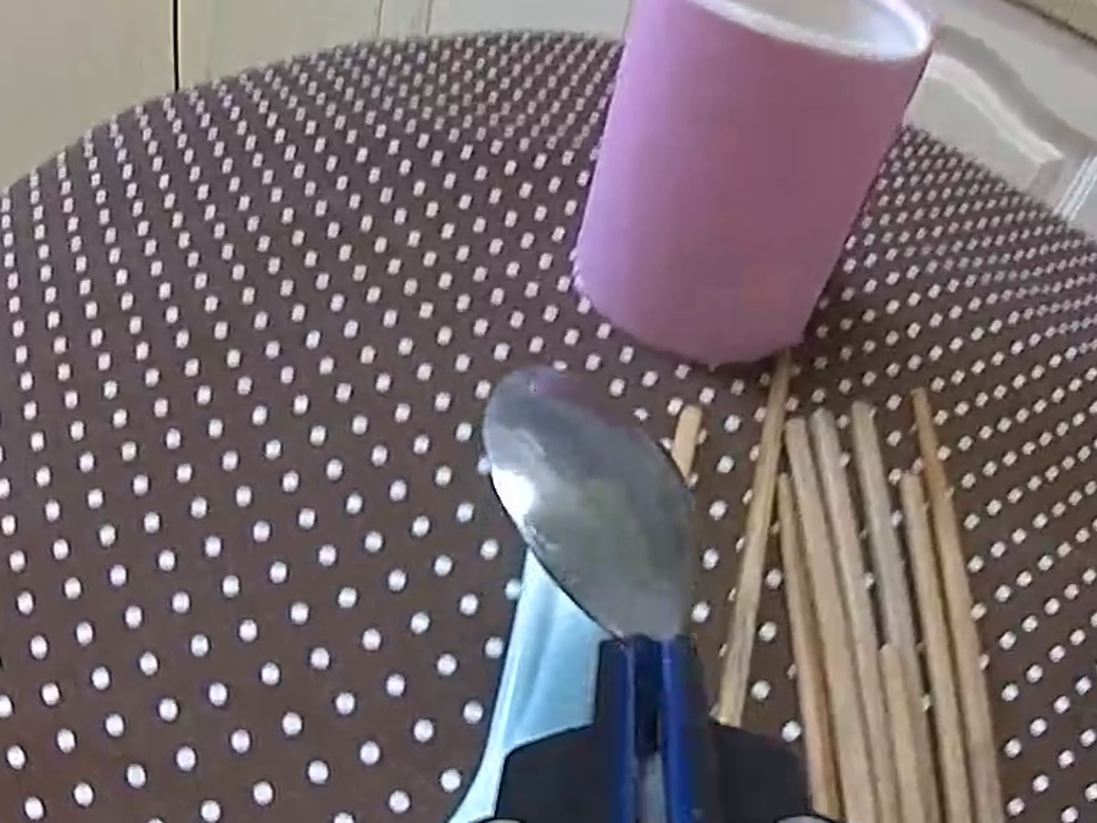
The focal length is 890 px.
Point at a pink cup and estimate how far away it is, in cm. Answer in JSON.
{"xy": [768, 76], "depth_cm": 19.9}
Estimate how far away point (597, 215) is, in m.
0.263
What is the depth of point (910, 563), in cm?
23.2
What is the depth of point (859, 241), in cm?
33.7
